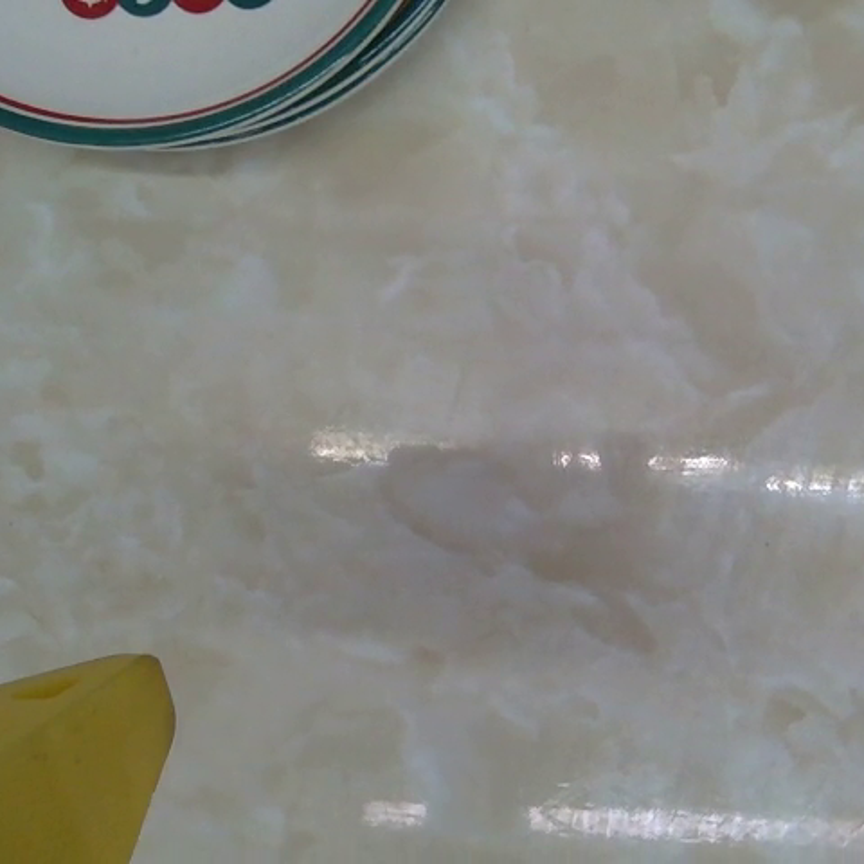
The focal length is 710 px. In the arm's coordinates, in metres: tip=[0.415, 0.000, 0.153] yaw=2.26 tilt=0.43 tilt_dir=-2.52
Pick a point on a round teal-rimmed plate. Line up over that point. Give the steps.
Round teal-rimmed plate: at (355, 36)
Spot straight below the gripper: (509, 532)
Offset right in the picture ≈ -0.042 m
Offset up in the picture ≈ 0.139 m
Picture right, in the arm's axes = (cos(yaw), sin(yaw)) = (cos(2.26), sin(2.26)) = (-0.636, 0.772)
Picture up, in the arm's axes = (-sin(yaw), cos(yaw)) = (-0.772, -0.636)
Move = offset right * picture right + offset up * picture up = -0.042 * (-0.636, 0.772) + 0.139 * (-0.772, -0.636) = (-0.081, -0.121) m
Goal = tip + move = (0.415, 0.000) + (-0.081, -0.121) = (0.334, -0.121) m
Distance to move = sqrt((-0.081)^2 + (-0.121)^2) = 0.146 m
Lined up before the move (within 0.02 m)? 0.146 >= 0.02, so no
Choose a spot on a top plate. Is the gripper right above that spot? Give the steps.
Top plate: at (67, 62)
Spot straight below the gripper: (509, 532)
Offset right in the picture ≈ -0.132 m
Offset up in the picture ≈ 0.142 m
Picture right, in the arm's axes = (cos(yaw), sin(yaw)) = (cos(2.26), sin(2.26)) = (-0.636, 0.772)
Picture up, in the arm's axes = (-sin(yaw), cos(yaw)) = (-0.772, -0.636)
Move = offset right * picture right + offset up * picture up = -0.132 * (-0.636, 0.772) + 0.142 * (-0.772, -0.636) = (-0.026, -0.192) m
Goal = tip + move = (0.415, 0.000) + (-0.026, -0.192) = (0.389, -0.192) m
Distance to move = sqrt((-0.026)^2 + (-0.192)^2) = 0.194 m
Lined up (within 0.02 m)? 0.194 >= 0.02, so no
